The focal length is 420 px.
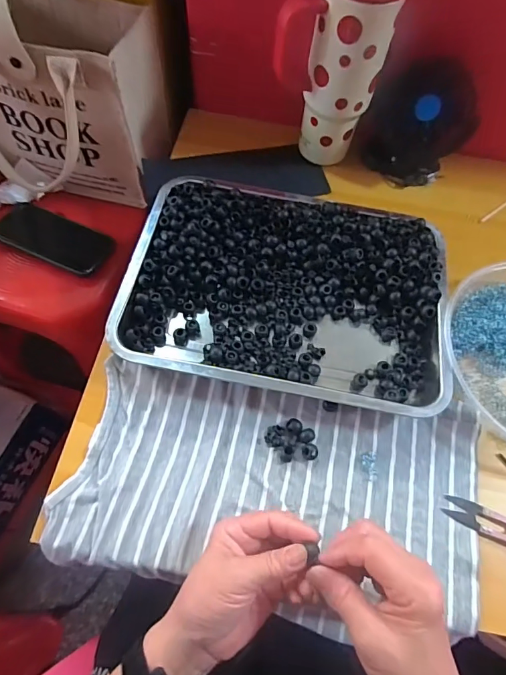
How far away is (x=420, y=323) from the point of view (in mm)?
459

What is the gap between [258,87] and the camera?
1.825 ft

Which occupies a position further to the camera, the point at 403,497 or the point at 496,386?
the point at 496,386

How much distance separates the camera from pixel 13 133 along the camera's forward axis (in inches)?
22.22

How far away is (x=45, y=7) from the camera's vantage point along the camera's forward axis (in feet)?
1.68

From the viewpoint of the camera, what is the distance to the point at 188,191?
499 millimetres

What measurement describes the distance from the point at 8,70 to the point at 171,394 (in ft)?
1.35

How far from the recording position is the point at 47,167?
2.018 ft

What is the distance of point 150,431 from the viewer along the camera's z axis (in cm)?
41.8

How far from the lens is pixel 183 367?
0.41 m

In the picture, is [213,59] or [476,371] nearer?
[476,371]

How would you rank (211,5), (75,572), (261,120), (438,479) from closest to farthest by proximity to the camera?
(438,479) → (211,5) → (261,120) → (75,572)

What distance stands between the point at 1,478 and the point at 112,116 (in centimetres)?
62.9

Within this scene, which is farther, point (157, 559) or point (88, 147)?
point (88, 147)

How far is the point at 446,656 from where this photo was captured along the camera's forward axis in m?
0.28

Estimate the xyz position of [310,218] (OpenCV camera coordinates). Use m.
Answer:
(0.067, -0.137, 0.484)

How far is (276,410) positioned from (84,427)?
7.63 inches

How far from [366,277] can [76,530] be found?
390 mm

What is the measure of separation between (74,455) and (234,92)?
1.637 feet

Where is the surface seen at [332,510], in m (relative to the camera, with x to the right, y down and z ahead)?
(0.075, 0.163, 0.394)

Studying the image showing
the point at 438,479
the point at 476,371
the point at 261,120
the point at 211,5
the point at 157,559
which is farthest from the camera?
the point at 261,120

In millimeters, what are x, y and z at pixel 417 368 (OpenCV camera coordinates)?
(176, 33, 446)

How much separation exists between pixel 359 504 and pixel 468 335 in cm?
22.3
